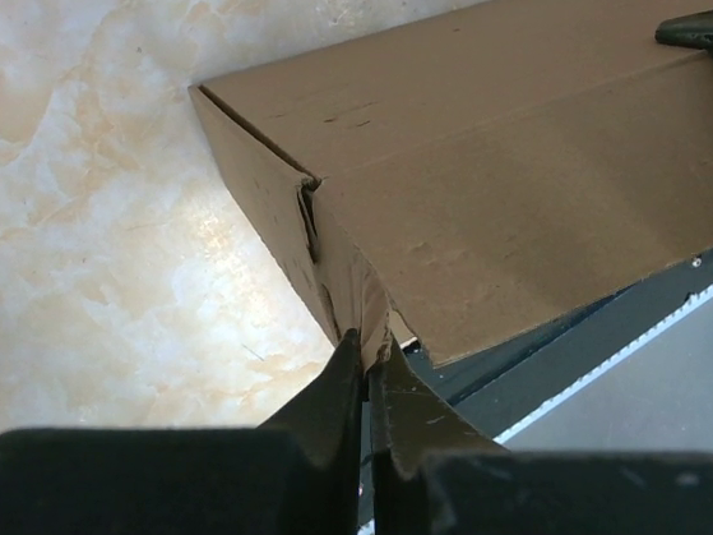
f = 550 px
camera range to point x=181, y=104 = 0.297 m
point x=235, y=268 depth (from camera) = 0.336 m
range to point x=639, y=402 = 0.512 m
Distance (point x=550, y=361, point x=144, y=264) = 0.320 m
